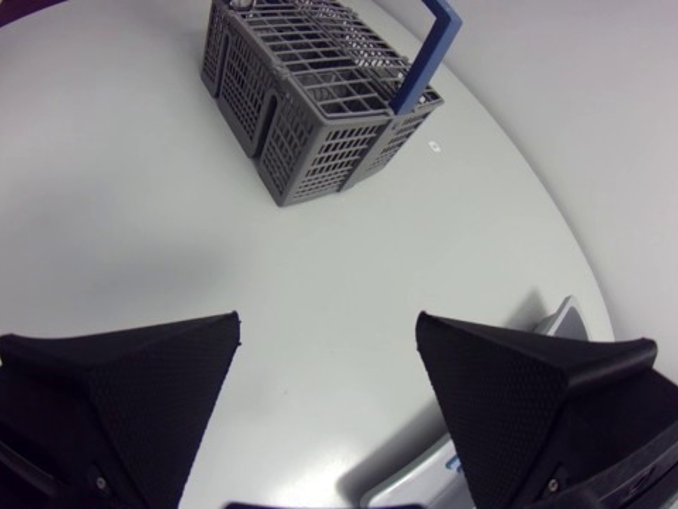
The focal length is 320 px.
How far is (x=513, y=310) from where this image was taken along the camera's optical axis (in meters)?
0.366

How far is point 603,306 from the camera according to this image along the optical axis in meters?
0.497

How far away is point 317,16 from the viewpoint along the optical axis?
251mm

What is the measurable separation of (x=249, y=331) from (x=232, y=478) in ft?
0.391

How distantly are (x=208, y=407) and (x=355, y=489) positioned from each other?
0.678 ft

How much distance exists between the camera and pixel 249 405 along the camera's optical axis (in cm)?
21.6

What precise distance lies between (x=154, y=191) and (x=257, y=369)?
0.578 ft

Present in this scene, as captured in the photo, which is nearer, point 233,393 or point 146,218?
point 233,393

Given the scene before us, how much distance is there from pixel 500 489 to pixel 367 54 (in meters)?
0.306

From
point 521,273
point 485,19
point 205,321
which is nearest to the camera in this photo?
point 205,321

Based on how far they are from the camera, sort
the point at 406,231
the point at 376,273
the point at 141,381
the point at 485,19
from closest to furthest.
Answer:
the point at 141,381, the point at 376,273, the point at 406,231, the point at 485,19

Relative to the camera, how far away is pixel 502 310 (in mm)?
357

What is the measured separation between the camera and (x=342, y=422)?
0.777ft

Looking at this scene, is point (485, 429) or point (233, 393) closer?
point (485, 429)

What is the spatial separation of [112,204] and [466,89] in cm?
66.6

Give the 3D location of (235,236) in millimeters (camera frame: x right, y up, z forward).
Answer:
(-88, 15, 264)

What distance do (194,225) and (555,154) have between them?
2.117 ft

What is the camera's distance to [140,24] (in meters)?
0.318

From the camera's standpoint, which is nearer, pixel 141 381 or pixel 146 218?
pixel 141 381

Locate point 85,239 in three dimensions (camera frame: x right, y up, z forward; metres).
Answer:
(-0.210, 0.009, 0.206)

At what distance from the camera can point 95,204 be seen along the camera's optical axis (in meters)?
0.220

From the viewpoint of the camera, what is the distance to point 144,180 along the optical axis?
0.810ft

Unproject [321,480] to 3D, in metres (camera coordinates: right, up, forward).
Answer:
(-0.013, -0.180, 0.210)
